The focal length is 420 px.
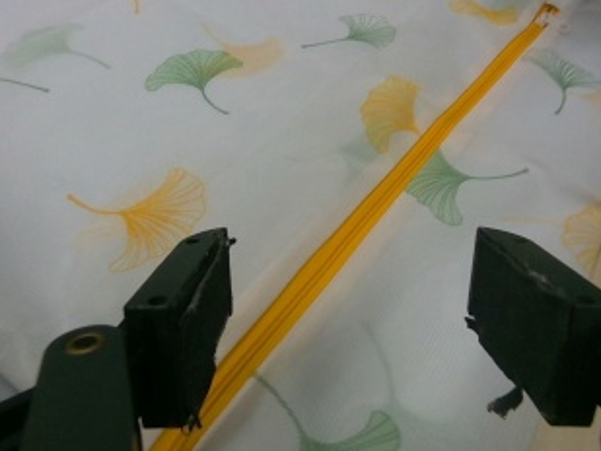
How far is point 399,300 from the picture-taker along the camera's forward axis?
0.169m

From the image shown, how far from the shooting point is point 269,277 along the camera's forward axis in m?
0.174

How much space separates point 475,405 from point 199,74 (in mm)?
216

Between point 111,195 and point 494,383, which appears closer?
point 494,383

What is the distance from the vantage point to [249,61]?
25.5 cm

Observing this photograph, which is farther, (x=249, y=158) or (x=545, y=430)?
(x=249, y=158)

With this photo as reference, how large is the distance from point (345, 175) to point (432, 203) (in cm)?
4.3

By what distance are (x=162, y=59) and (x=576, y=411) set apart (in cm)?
25.7

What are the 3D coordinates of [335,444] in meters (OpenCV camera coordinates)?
(0.012, 0.073, 0.139)

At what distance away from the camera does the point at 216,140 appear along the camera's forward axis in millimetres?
215

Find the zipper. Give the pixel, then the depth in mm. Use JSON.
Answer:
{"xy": [413, 160], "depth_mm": 212}

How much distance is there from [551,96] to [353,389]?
0.216 m

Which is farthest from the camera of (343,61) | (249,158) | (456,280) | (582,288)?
(343,61)

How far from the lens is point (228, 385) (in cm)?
14.8

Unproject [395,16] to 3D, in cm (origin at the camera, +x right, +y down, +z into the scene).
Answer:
(6.7, -14.7, 29.3)

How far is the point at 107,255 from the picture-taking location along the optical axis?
177mm

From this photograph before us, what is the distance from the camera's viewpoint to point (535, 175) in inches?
8.29

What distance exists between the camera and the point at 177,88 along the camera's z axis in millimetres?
237
